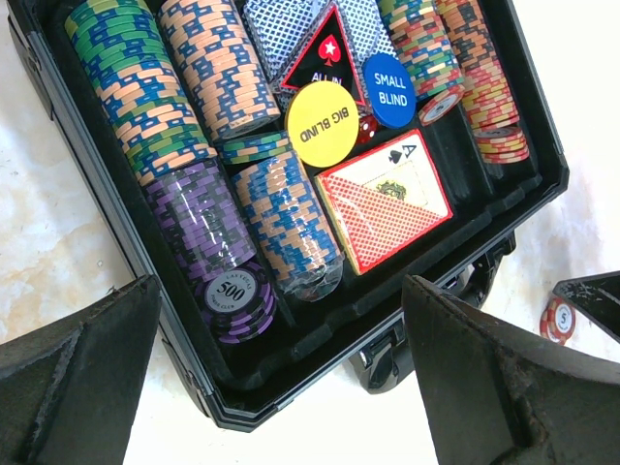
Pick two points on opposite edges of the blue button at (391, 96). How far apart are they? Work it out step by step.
Real span ≈ 4.9 cm
Endpoints: (380, 53), (400, 127)
Span in pixels = √((400 − 380)² + (127 − 53)²) = 77 px
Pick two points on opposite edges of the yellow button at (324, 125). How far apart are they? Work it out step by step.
Real span ≈ 4.6 cm
Endpoints: (305, 86), (341, 159)
Span in pixels = √((341 − 305)² + (159 − 86)²) = 81 px
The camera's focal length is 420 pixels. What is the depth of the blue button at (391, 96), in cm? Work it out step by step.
Distance = focal length × real span / span in pixels = 420 × 4.9 / 77 = 26.7 cm
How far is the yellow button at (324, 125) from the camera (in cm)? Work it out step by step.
Distance = focal length × real span / span in pixels = 420 × 4.6 / 81 = 23.9 cm
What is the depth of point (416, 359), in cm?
13.5
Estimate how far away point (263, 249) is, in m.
0.218
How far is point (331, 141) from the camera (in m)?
0.240
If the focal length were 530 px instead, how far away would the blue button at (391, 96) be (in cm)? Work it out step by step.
Distance = focal length × real span / span in pixels = 530 × 4.9 / 77 = 33.7 cm
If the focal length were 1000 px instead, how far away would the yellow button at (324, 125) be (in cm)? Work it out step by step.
Distance = focal length × real span / span in pixels = 1000 × 4.6 / 81 = 56.8 cm
